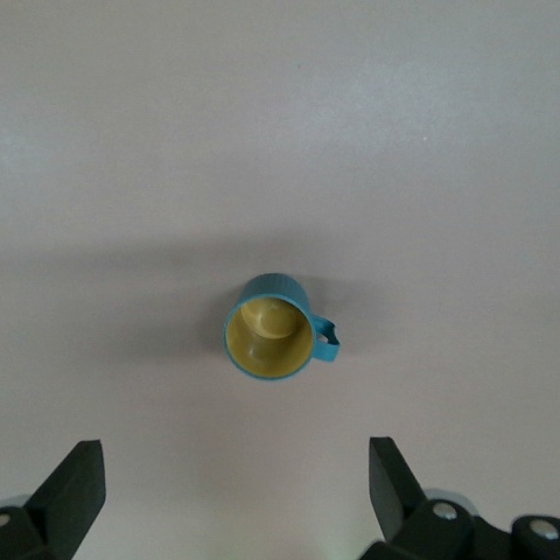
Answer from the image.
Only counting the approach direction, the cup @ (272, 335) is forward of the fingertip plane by 33.0 cm.
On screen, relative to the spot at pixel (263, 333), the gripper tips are lower.
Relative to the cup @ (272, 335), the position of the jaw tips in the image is lower.
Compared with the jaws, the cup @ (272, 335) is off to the right.
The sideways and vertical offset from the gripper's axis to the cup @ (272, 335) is 2.0 cm to the right and 3.7 cm down.
